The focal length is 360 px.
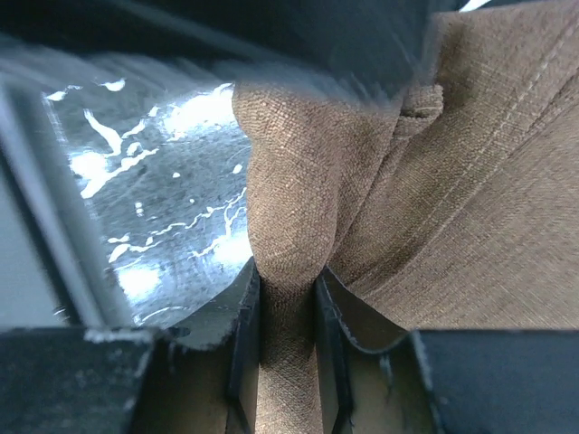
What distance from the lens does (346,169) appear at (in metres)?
0.121

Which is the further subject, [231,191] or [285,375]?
[231,191]

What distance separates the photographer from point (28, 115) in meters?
0.172

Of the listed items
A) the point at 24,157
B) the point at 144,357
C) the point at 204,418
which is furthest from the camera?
the point at 24,157

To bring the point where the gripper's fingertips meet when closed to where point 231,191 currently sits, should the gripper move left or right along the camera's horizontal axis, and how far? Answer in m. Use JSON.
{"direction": "left", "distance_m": 0.026}

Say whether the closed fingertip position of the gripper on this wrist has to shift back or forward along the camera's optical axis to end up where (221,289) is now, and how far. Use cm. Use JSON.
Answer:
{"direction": "forward", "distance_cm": 2.0}

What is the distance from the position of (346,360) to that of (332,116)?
72 mm

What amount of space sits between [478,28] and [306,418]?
14.6cm

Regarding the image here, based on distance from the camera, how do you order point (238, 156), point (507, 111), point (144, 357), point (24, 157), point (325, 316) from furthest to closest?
point (24, 157)
point (238, 156)
point (507, 111)
point (325, 316)
point (144, 357)

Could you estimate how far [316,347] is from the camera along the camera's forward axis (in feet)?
0.434

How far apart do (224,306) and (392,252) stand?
77mm

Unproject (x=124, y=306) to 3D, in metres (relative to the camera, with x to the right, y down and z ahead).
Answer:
(-0.088, 0.045, 0.184)

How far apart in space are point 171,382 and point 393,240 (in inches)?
4.45

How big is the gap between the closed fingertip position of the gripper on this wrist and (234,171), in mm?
48

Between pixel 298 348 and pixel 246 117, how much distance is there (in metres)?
0.080

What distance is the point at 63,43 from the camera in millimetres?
42

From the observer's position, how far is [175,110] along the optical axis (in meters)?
0.156

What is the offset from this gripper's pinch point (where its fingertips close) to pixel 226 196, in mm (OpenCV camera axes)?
(-28, -30, 9)

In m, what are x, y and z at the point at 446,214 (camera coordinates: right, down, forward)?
(0.059, -0.002, 0.136)

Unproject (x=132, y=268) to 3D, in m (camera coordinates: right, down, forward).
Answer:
(-0.081, 0.024, 0.177)

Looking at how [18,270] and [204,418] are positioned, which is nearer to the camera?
[204,418]

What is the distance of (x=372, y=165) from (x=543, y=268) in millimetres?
79

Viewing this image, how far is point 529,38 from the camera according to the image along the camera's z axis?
4.24 inches

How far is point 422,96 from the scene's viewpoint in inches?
4.87

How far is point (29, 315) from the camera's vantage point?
0.196 m

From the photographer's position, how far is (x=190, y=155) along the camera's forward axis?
6.23 inches
